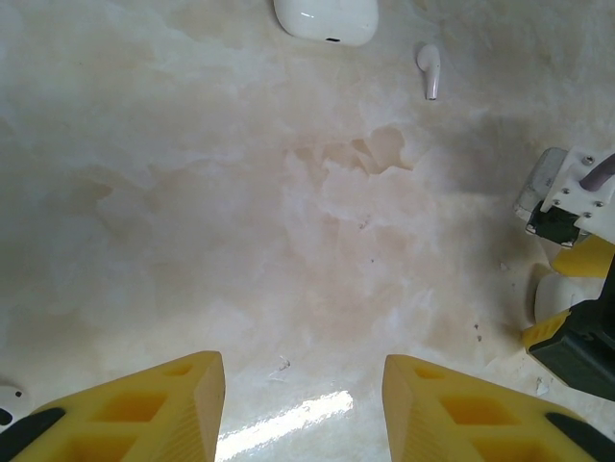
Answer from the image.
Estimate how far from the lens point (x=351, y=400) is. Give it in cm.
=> 19.3cm
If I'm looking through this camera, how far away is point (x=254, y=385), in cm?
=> 16.8cm
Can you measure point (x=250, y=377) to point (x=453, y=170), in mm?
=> 179mm
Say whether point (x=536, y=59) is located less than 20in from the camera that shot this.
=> Yes
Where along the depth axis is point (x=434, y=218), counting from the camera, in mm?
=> 234mm
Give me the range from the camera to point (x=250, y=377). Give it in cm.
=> 16.7cm
